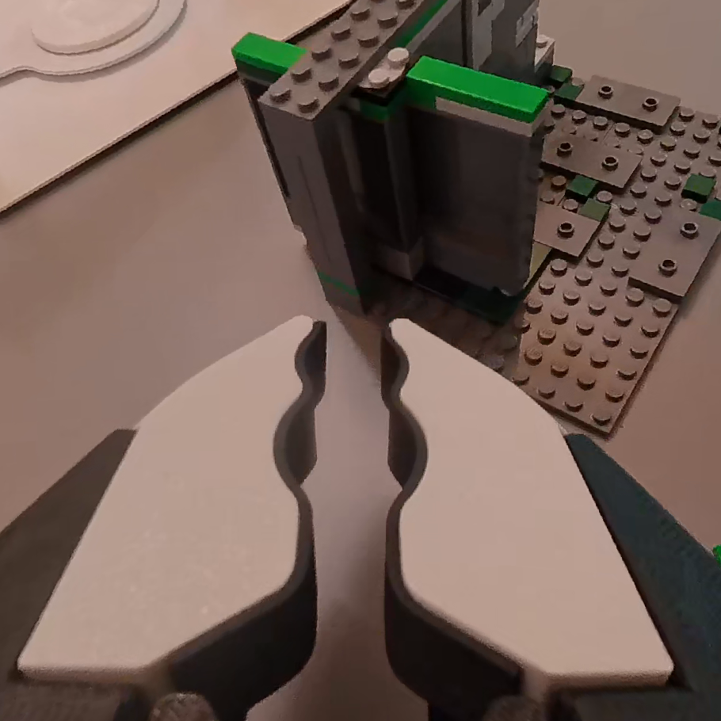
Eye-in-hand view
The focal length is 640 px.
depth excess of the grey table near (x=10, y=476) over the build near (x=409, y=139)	1.2 inches
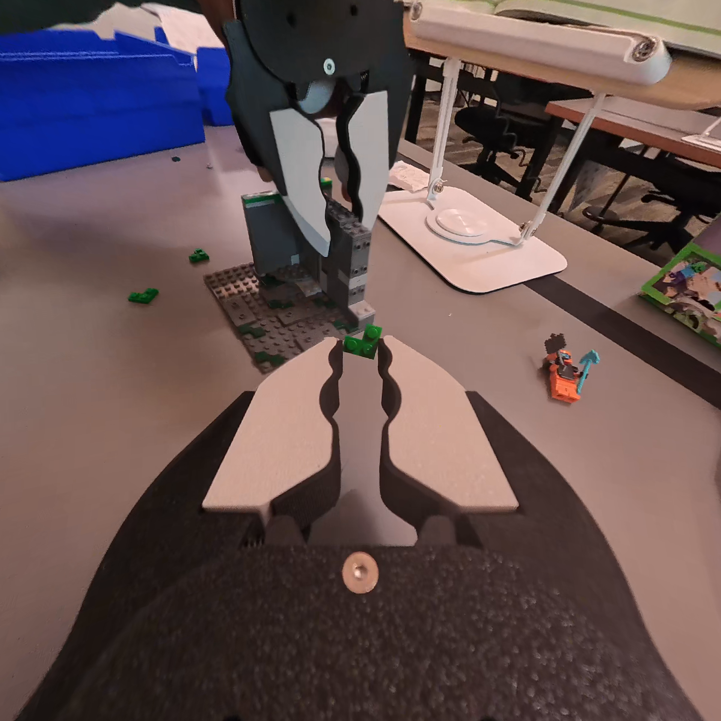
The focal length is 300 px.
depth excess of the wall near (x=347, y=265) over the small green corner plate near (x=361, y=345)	3.0 inches
